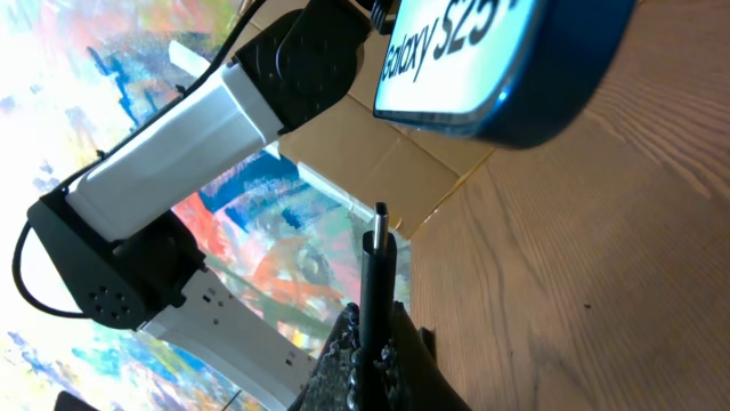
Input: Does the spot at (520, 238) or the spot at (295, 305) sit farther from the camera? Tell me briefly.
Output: The spot at (295, 305) is further.
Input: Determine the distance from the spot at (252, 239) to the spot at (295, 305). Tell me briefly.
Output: ~9.8 inches
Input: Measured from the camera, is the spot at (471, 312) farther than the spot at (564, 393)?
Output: yes
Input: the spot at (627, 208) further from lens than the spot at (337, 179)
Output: no
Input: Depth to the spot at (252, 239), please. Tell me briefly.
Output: Maybe 40.1 inches.
